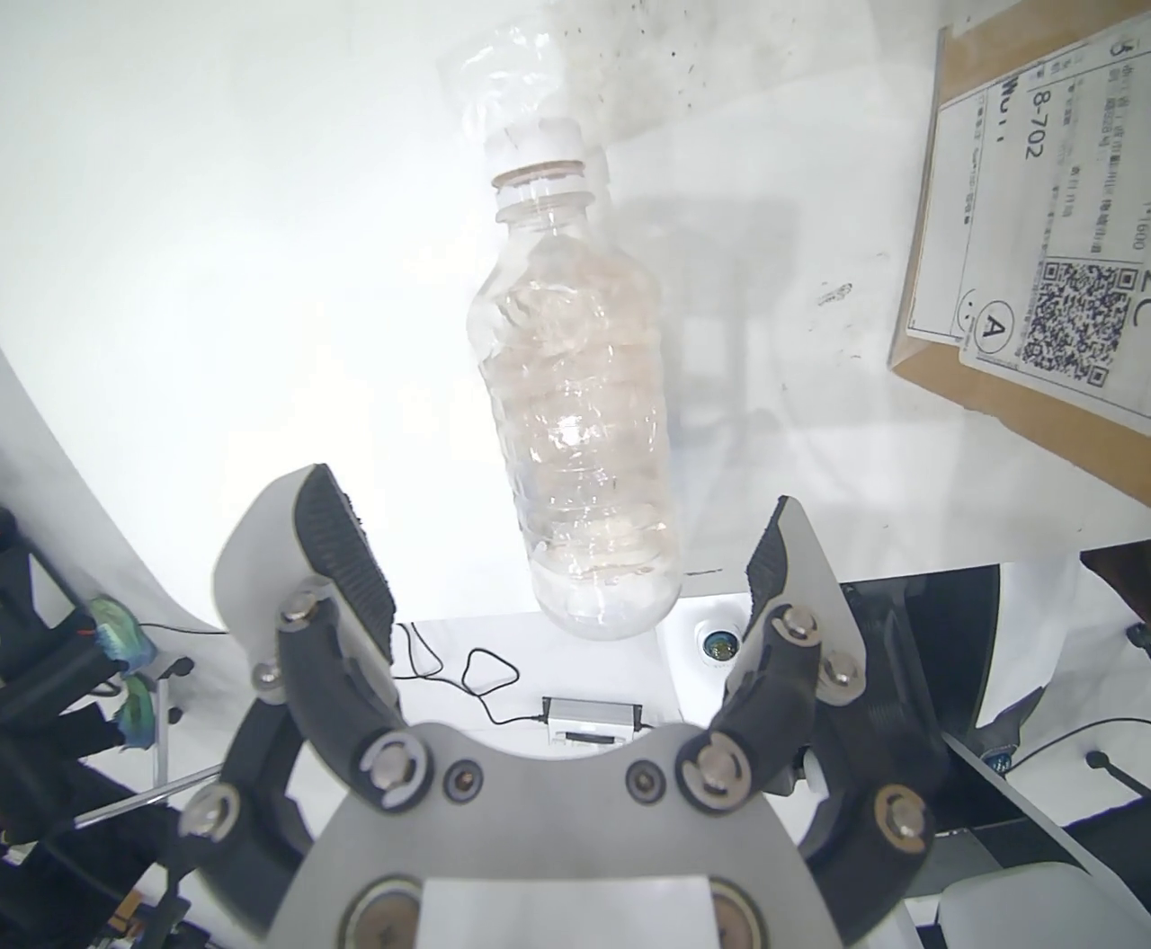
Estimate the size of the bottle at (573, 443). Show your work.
Actual span ≈ 17.4 cm
Edges: (547, 119), (590, 637)
Span in pixels = √((590 − 547)² + (637 − 119)²) = 520 px
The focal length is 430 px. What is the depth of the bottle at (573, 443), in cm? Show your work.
Distance from the camera = focal length × actual span / span in pixels = 430 × 17.4 / 520 = 14.4 cm
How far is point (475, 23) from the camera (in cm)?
13.6
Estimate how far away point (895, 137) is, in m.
0.134
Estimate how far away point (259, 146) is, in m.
0.160
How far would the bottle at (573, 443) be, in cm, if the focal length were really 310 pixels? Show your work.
Distance from the camera = focal length × actual span / span in pixels = 310 × 17.4 / 520 = 10.4 cm
